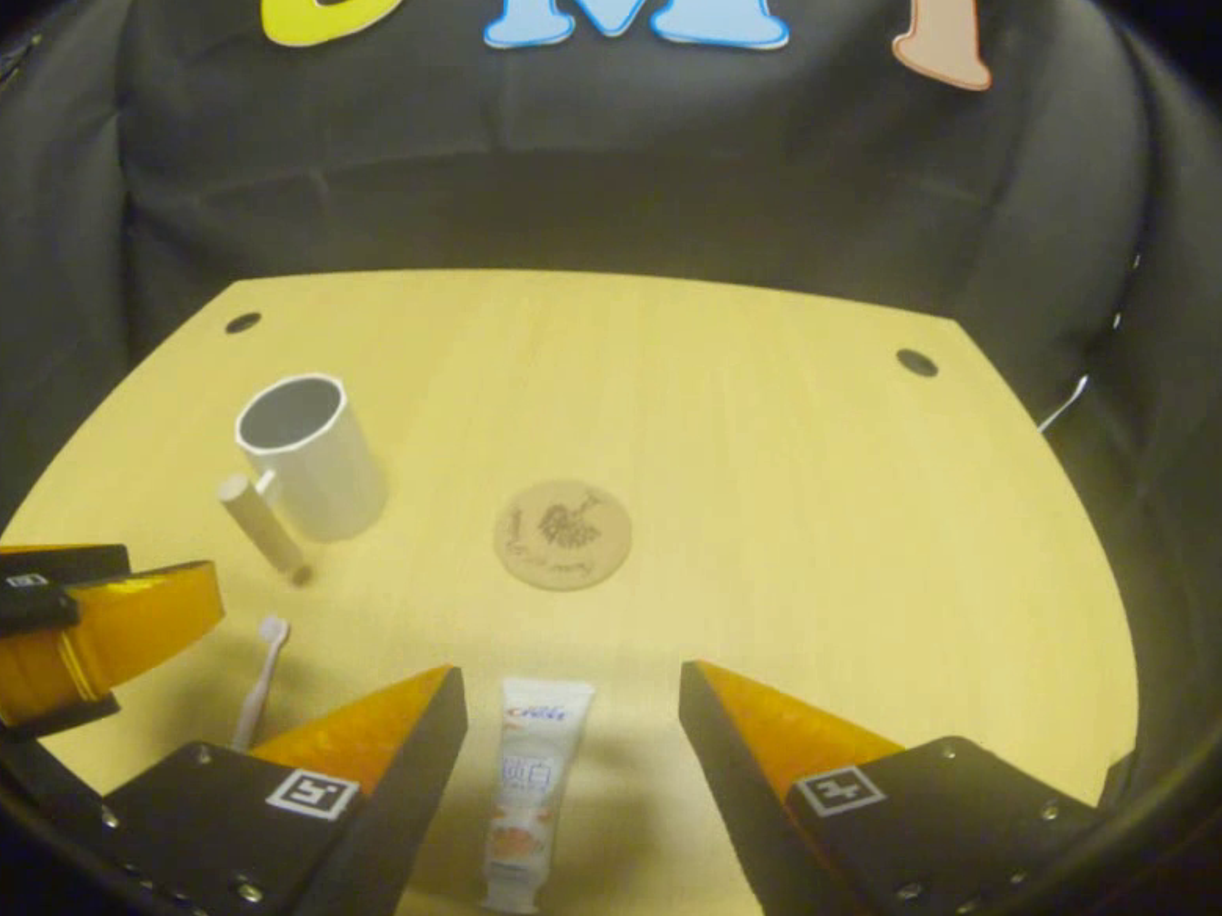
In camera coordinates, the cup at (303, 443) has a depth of 25.3 centimeters.
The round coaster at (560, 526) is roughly 8.9 centimeters across.
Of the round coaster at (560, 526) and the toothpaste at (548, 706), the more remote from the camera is the round coaster.
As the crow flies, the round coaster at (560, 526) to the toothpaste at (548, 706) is 13.7 centimeters.
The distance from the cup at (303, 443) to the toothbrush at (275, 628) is 14.1 centimeters.
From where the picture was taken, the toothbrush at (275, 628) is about 26.1 centimeters away.
